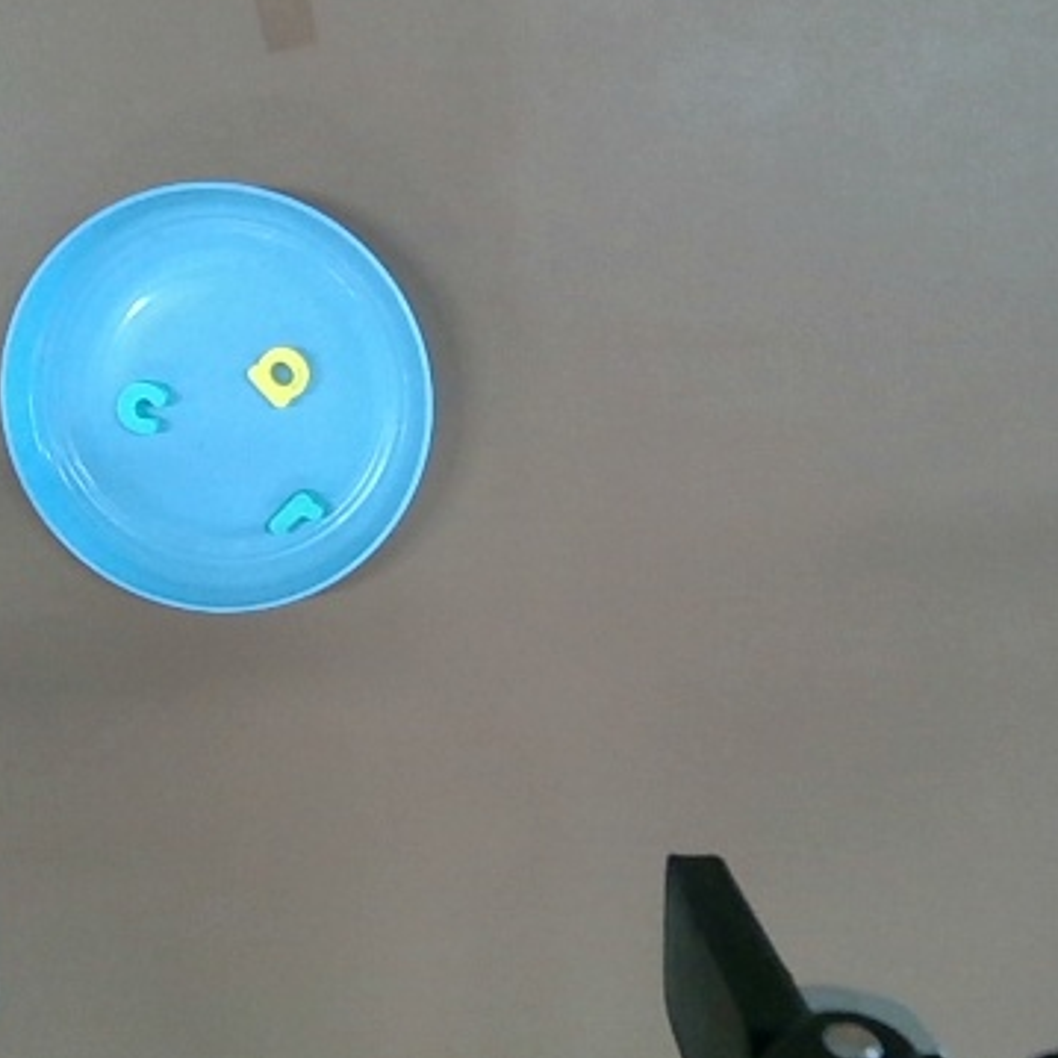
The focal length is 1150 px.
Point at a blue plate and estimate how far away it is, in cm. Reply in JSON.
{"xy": [216, 366], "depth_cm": 53.4}
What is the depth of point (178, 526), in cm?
54.9
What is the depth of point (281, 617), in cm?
56.4
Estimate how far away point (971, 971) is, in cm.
59.6
